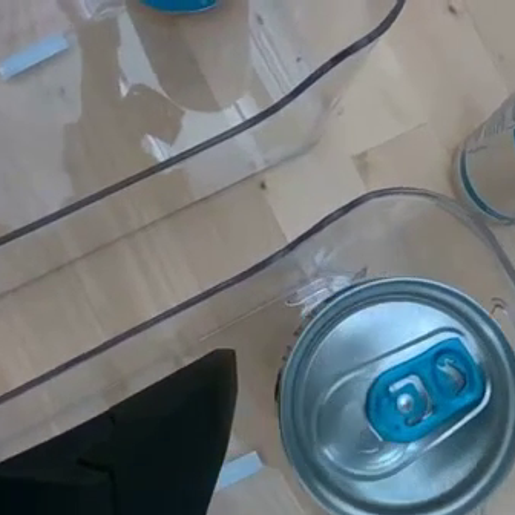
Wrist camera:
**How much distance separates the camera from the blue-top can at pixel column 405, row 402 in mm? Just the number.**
96

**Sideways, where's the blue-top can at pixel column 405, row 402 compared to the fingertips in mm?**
4 to the right

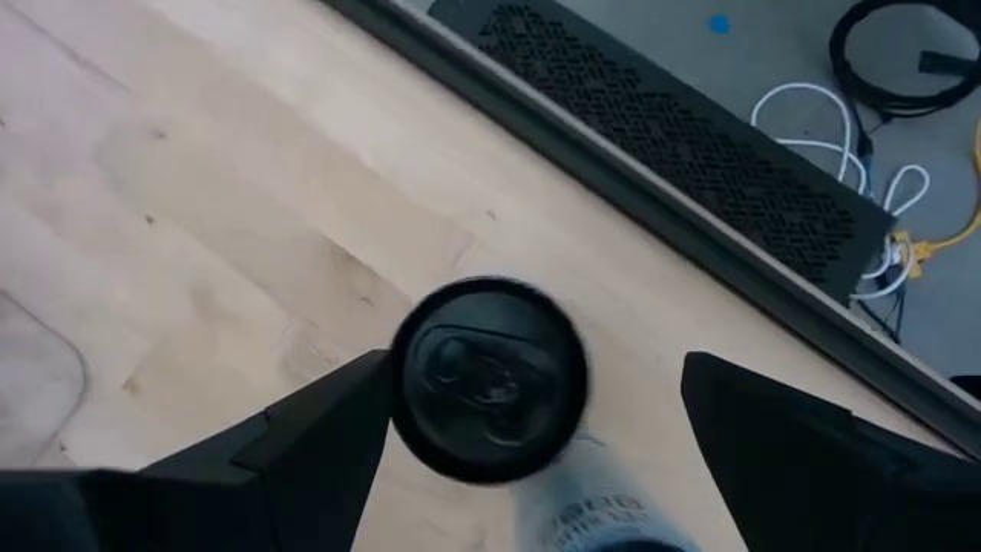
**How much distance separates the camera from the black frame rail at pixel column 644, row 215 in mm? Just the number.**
275

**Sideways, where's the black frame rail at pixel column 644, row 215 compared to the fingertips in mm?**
73 to the right

